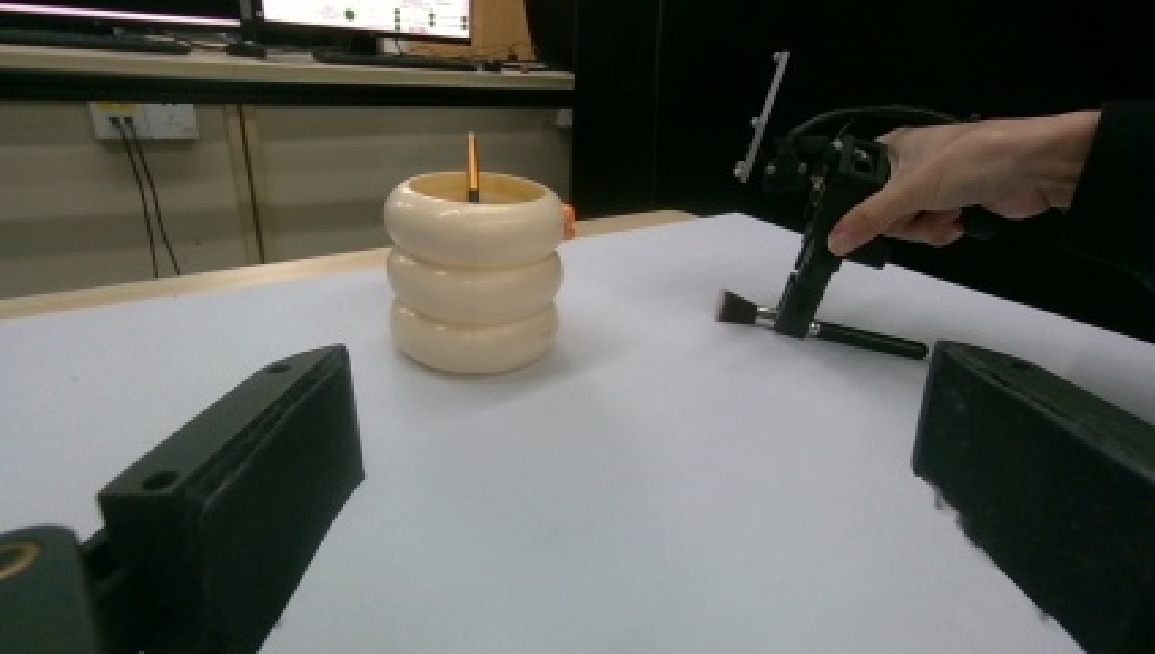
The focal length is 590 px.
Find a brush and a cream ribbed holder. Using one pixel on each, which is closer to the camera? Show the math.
Brush: at (739, 312), depth: about 44.0 cm
Cream ribbed holder: at (475, 262), depth: about 30.6 cm
Depths: 30.6 < 44.0
Closer: cream ribbed holder
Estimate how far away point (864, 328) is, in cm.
45.3
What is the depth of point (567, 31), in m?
2.048
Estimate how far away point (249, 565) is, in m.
0.064
